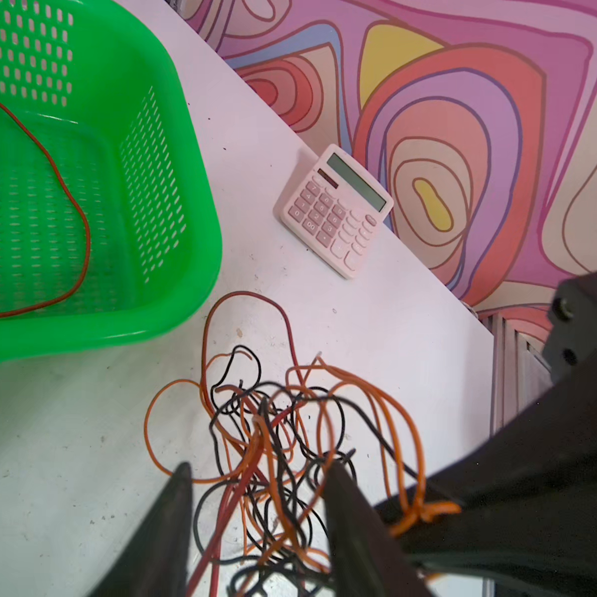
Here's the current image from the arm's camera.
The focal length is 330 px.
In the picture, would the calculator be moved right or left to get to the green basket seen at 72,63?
left
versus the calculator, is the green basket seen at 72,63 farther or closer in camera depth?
closer
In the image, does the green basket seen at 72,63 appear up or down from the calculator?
up
